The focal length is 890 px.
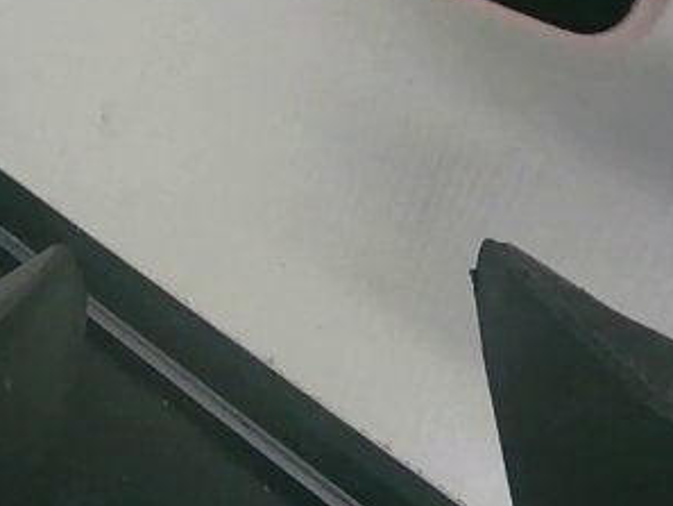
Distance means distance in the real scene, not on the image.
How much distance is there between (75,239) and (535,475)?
0.235 metres

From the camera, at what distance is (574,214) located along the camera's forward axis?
0.220 m

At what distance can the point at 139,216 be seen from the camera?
0.298 meters

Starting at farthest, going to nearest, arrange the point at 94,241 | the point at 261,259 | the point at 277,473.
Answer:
the point at 94,241
the point at 277,473
the point at 261,259

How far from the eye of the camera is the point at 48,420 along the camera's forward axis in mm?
128

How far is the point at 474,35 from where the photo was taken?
0.221 meters

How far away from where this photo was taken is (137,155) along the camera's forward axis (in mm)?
292

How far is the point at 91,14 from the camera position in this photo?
28.7cm

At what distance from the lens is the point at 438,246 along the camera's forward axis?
242mm

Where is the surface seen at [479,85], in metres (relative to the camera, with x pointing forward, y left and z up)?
(0.224, -0.036, 0.043)

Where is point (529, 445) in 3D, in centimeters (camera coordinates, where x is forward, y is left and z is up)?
(12.3, -2.6, -2.6)

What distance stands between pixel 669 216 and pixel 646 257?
0.038 ft

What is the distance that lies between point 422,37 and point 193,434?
6.18 inches

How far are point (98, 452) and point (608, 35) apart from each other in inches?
9.26

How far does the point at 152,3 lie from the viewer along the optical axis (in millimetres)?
272

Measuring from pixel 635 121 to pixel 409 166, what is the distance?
6.1cm

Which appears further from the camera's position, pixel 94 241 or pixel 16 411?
pixel 94 241

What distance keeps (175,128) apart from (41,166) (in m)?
0.068

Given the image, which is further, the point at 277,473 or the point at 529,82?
the point at 277,473

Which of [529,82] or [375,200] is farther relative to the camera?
[375,200]

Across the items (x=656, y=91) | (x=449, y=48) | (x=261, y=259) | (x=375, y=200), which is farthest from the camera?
(x=261, y=259)

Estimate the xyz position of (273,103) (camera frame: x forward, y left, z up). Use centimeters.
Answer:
(25.8, 1.9, 4.4)

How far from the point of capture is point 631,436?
0.088 metres
